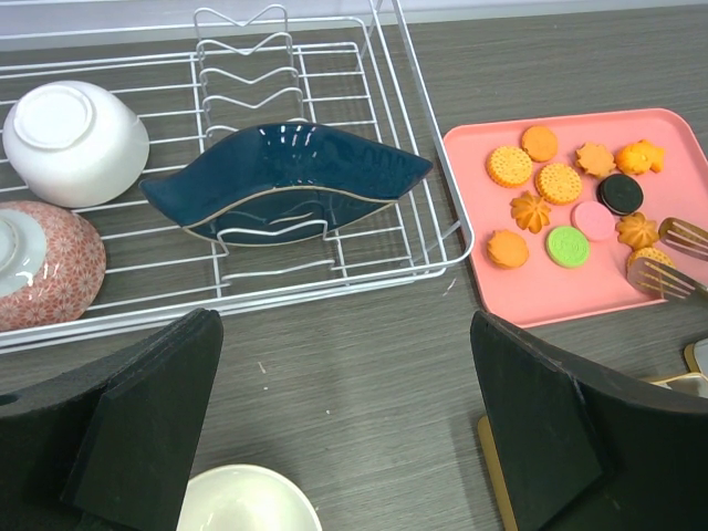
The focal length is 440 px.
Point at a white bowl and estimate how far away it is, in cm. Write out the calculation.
Location: (76, 142)
Opposite edges: (29, 188), (118, 99)
Apparent size = sqrt((118 - 29)^2 + (188 - 99)^2) = 126 px
True size: about 10.1 cm
Distance from the camera = focal length * true size / apparent size = 440 * 10.1 / 126 = 35.3 cm
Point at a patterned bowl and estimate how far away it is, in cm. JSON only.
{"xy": [43, 260], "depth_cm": 31.2}
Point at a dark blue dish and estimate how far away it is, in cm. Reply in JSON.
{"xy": [288, 183], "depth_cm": 28.1}
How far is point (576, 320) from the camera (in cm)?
41.5
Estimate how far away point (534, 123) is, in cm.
48.0
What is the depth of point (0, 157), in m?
0.395
